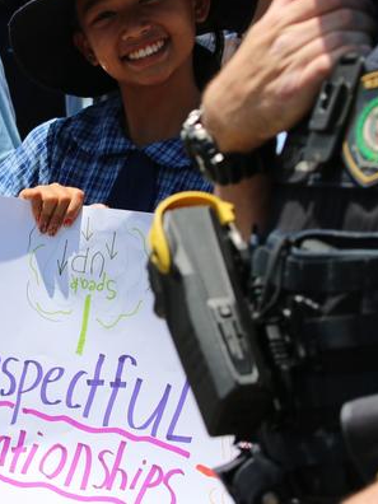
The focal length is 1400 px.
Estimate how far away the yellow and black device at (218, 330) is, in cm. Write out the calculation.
Edges: (184, 192), (233, 436)
Actual size: about 35.7 cm
Size in pixels = sqrt((233 - 184)^2 + (436 - 192)^2) = 249 px
Distance from the camera = focal length * actual size / size in pixels = 1400 * 35.7 / 249 = 200.7 cm
